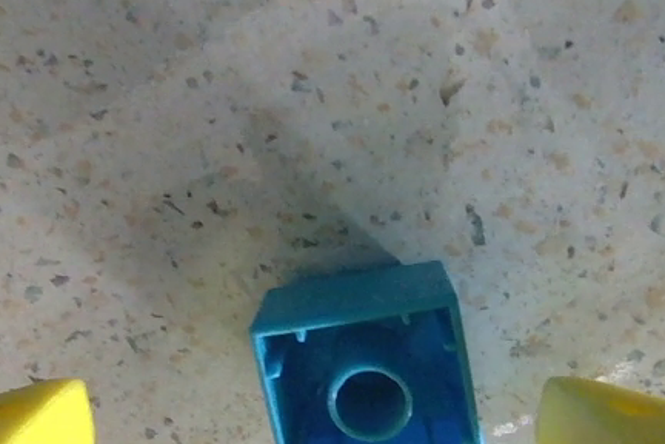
To line the gripper up with the blue brick, it should move 0.3 in right and 0.2 in up.
